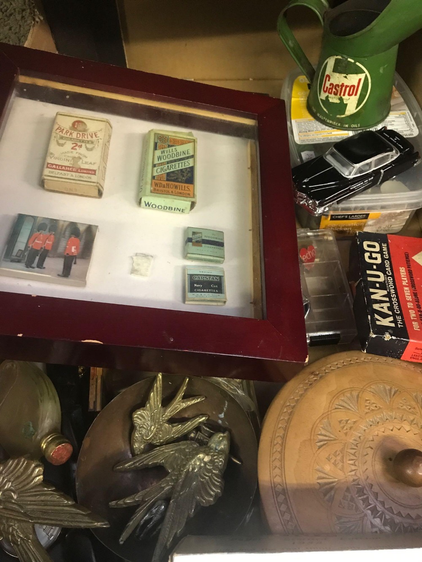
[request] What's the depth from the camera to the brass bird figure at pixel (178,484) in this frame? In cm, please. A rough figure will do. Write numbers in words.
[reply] forty-six centimetres
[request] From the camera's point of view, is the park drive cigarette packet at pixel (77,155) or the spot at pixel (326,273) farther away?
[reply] the spot at pixel (326,273)
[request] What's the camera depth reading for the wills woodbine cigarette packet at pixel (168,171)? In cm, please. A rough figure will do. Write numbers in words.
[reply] fifty-two centimetres
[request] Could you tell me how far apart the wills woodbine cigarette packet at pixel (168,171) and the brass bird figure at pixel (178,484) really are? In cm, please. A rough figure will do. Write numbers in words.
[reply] twenty-eight centimetres
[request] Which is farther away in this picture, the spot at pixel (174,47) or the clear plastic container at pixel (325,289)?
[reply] the spot at pixel (174,47)
